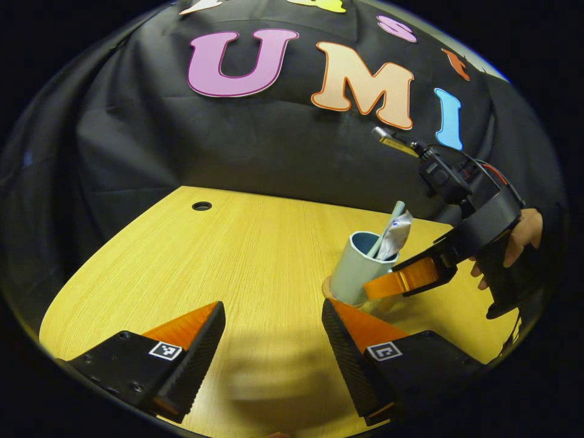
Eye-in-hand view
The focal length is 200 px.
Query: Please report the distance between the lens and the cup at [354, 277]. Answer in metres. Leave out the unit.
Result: 0.228
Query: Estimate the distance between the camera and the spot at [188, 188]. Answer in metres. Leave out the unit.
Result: 0.531
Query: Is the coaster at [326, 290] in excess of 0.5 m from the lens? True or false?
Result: False.
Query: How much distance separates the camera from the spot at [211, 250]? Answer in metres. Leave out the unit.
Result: 0.314
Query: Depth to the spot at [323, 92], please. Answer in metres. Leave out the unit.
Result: 0.415
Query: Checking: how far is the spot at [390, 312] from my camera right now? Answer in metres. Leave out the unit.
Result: 0.245
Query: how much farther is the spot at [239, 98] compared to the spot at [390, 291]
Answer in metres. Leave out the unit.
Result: 0.225
